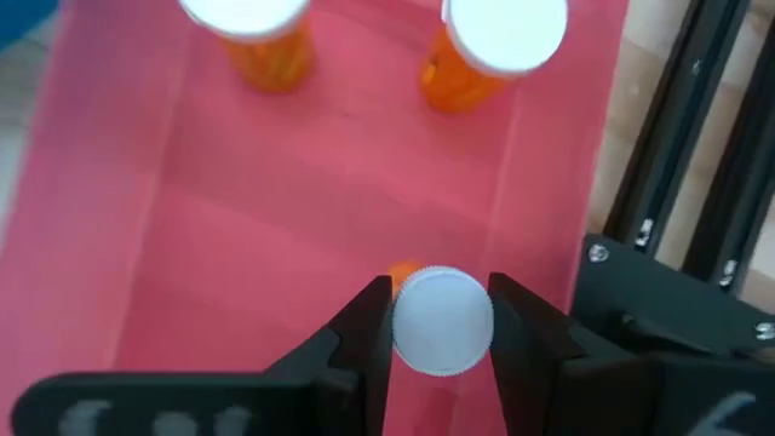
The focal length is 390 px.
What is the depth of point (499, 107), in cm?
21.5
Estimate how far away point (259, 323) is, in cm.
18.7
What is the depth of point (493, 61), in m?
0.149
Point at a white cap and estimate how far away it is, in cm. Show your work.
Position in the image: (447, 321)
Edges: (439, 265), (445, 375)
Span in pixels = √((445 - 439)² + (375 - 265)²) = 110 px
Physical span ≈ 2.7 cm
Distance from the camera = focal length × physical span / span in pixels = 390 × 2.7 / 110 = 9.6 cm
